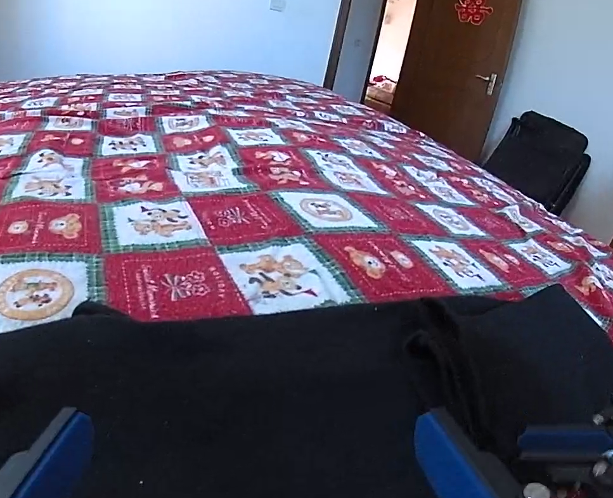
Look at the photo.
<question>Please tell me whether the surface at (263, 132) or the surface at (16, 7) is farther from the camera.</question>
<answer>The surface at (16, 7) is deeper.</answer>
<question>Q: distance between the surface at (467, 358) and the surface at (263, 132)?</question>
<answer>About 0.494 m, straight-line.</answer>
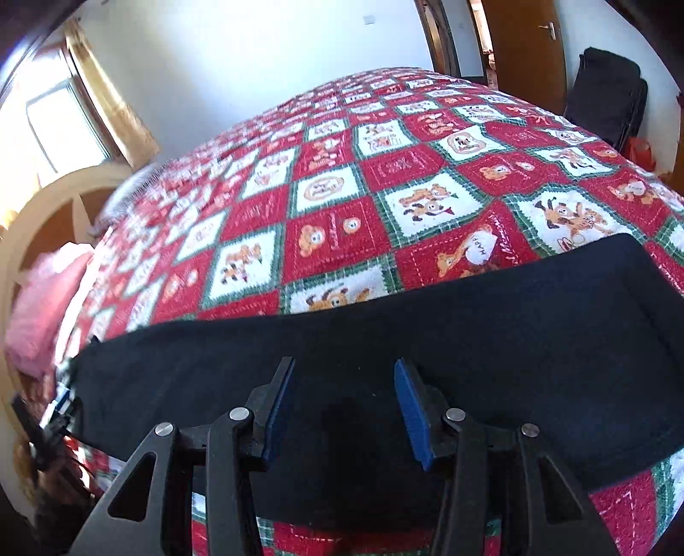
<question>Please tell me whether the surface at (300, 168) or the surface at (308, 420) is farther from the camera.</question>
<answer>The surface at (300, 168) is deeper.</answer>
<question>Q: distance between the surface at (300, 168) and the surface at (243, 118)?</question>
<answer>About 2.081 m, straight-line.</answer>
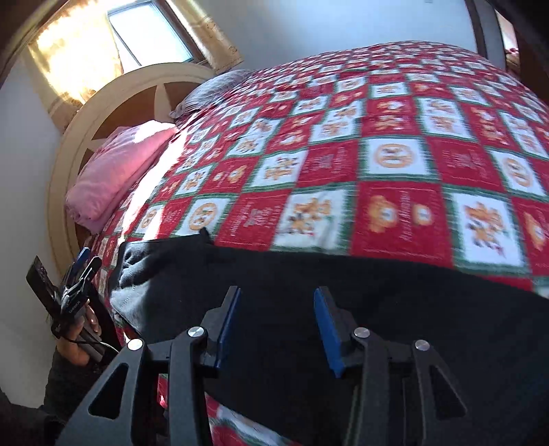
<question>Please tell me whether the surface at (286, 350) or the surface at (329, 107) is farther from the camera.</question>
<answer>The surface at (329, 107) is deeper.</answer>
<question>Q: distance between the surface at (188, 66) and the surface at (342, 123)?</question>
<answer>About 1.563 m, straight-line.</answer>
